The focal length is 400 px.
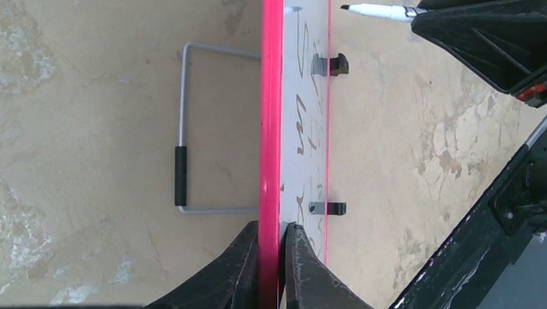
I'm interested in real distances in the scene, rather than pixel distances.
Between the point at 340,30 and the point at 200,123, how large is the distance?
0.193m

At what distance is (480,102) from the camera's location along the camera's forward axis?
550 mm

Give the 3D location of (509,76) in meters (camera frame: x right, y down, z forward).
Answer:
(0.155, -0.051, 0.251)

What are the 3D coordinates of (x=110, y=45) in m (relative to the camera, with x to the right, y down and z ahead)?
(-0.134, -0.090, 0.337)

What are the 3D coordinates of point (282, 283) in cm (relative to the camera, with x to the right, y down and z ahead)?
(0.2, 2.9, 8.8)

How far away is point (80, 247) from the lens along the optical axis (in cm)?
32.4

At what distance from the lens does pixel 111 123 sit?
1.104 feet

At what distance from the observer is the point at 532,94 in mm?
245

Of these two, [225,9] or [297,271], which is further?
[225,9]

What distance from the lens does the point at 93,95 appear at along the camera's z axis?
1.086 feet

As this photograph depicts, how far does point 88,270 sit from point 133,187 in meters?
0.076

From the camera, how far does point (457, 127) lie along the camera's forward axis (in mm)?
527

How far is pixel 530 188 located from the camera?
1.859 ft

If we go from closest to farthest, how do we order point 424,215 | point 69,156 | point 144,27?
point 69,156
point 144,27
point 424,215

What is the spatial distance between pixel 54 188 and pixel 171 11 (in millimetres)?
179

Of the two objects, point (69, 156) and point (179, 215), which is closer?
point (69, 156)

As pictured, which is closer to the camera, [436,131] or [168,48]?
[168,48]

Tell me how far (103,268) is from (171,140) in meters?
0.121

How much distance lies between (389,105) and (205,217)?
25.7cm

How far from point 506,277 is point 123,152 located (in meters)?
0.557

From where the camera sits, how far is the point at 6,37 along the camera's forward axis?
0.306m

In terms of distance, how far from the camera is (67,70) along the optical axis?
0.323m

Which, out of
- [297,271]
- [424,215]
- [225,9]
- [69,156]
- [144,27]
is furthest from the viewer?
[424,215]
